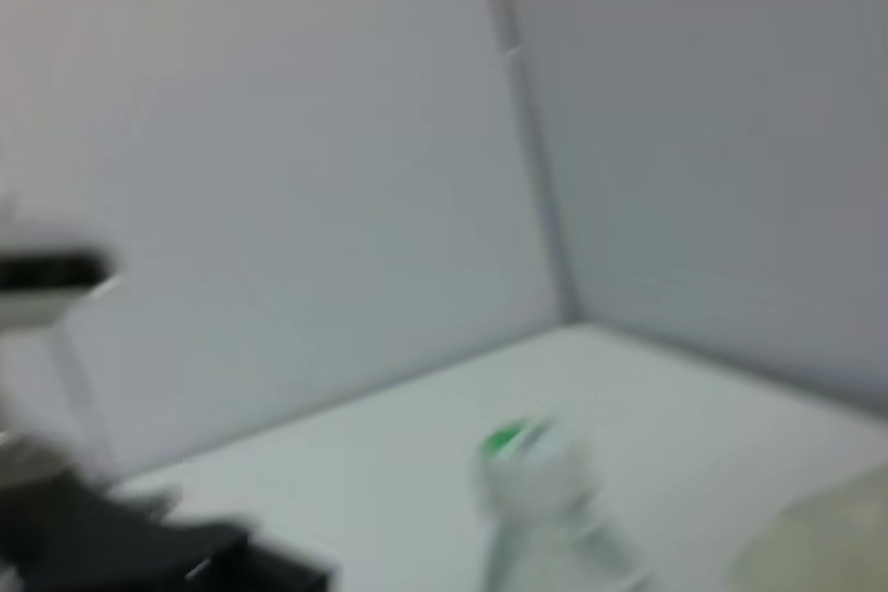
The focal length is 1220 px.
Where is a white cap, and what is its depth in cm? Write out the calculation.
Location: (534, 465)
Endpoints: (483, 481), (587, 455)
Apparent size = sqrt((587 - 483)^2 + (481 - 455)^2) = 107 px
Physical size ≈ 3.1 cm
Depth = focal length * physical size / apparent size = 1220 * 3.1 / 107 = 35.3 cm
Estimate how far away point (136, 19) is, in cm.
83.9
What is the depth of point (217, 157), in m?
0.883
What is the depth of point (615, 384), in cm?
86.7
